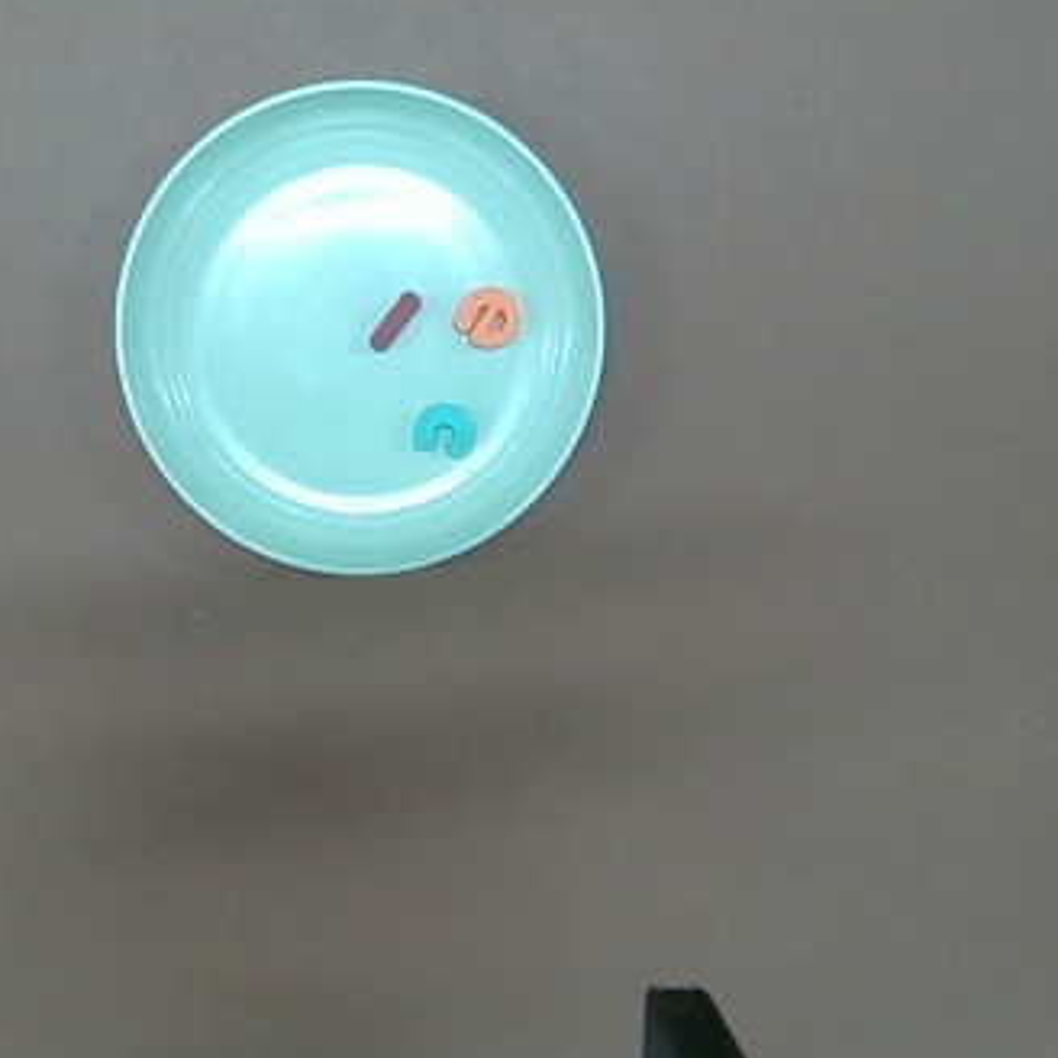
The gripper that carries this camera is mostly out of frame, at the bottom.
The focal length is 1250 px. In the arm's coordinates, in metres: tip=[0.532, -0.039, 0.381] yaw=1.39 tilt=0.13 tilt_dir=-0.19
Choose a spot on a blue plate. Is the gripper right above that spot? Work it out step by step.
Blue plate: pixel (359, 285)
Going straight down, the gripper lands at: (335, 491)
Error right in the picture ≈ 0.012 m
Error up in the picture ≈ 0.086 m
Picture right, in the arm's axes = (cos(yaw), sin(yaw)) = (cos(1.39), sin(1.39)) = (0.180, 0.984)
Picture up, in the arm's axes = (-sin(yaw), cos(yaw)) = (-0.984, 0.180)
Move = error right × picture right + error up × picture up = 0.012 × (0.180, 0.984) + 0.086 × (-0.984, 0.180) = (-0.082, 0.027) m
Goal = tip + move = (0.532, -0.039) + (-0.082, 0.027) = (0.450, -0.012) m
Length of the move = √((-0.082)² + 0.027²) = 0.086 m
Lined up (within 0.02 m)? 0.086 ≥ 0.02, so no
